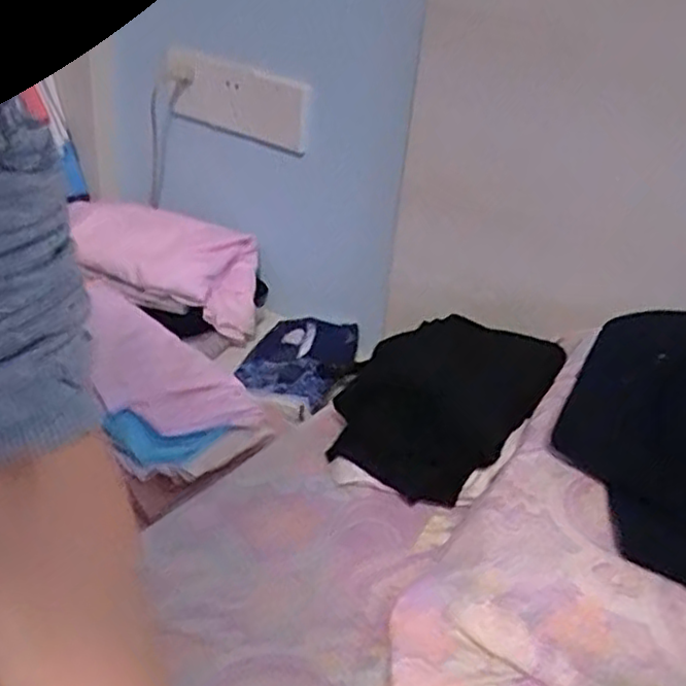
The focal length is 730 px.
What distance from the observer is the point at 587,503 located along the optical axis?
0.528 m

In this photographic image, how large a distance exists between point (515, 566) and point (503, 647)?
5.6cm

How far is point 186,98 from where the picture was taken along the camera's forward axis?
3.149ft

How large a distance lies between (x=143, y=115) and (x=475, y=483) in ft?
2.282

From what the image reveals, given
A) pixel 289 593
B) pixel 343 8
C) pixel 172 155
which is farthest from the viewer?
pixel 172 155

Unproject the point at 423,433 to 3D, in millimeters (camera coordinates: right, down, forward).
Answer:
(70, 78, 634)

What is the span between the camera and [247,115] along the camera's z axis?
91.8 cm

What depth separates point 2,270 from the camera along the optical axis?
0.860 ft

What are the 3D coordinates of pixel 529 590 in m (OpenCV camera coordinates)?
(0.122, 0.162, 0.480)

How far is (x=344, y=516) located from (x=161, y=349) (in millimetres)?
311

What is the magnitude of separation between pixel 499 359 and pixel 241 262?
41.7cm

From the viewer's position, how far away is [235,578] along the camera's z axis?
0.545 metres

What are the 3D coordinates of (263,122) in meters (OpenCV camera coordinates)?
(-0.099, -0.274, 0.908)

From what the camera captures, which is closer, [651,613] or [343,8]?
[651,613]

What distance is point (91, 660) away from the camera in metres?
0.297

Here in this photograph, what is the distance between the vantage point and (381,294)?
2.904 feet

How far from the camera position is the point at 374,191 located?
836 millimetres

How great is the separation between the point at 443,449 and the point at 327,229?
38.8 centimetres

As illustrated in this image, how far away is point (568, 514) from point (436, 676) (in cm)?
14.4

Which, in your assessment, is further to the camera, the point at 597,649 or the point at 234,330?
the point at 234,330

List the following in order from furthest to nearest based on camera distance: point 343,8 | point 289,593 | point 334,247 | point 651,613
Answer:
point 334,247 → point 343,8 → point 289,593 → point 651,613

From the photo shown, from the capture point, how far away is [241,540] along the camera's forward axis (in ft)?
1.904
